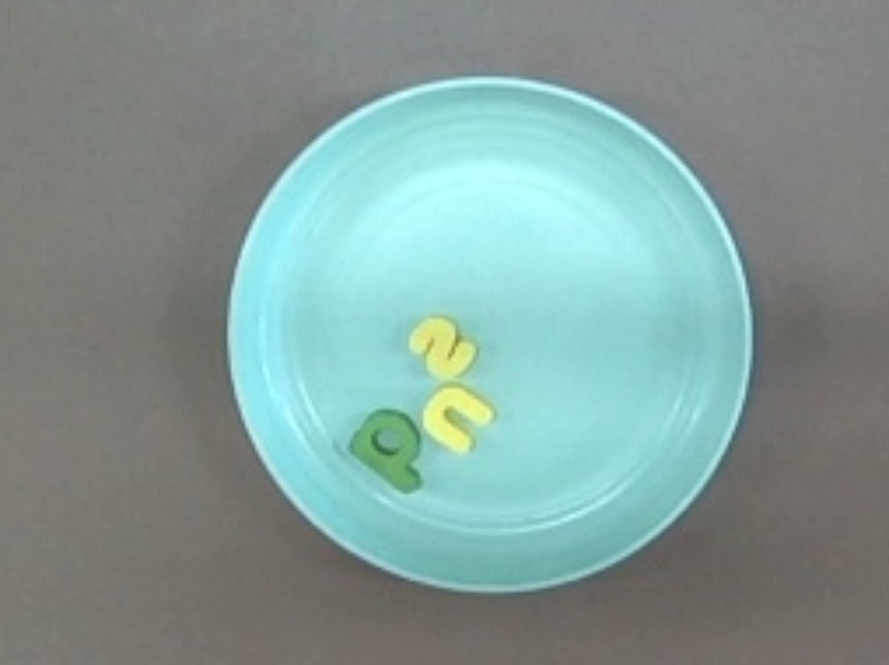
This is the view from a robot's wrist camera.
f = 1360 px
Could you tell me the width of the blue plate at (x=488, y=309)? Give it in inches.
7.7 inches.

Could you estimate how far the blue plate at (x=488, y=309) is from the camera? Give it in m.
0.532 meters.

